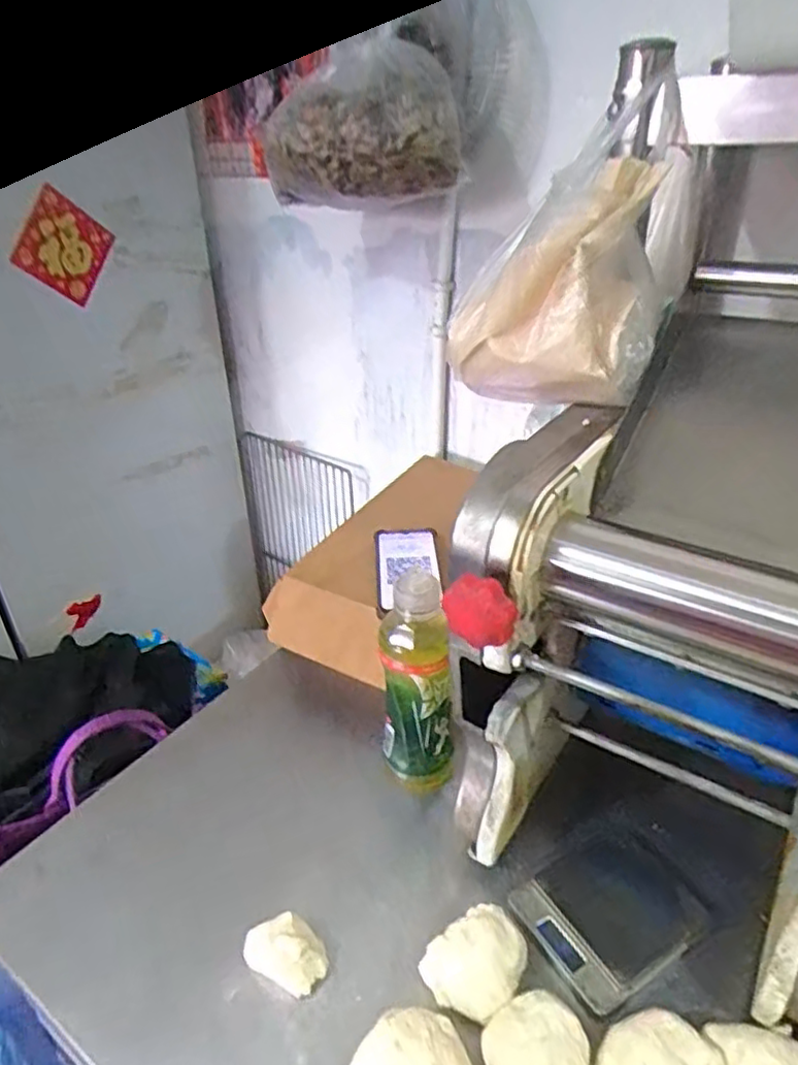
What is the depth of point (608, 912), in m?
0.535
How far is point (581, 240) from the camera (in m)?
0.458
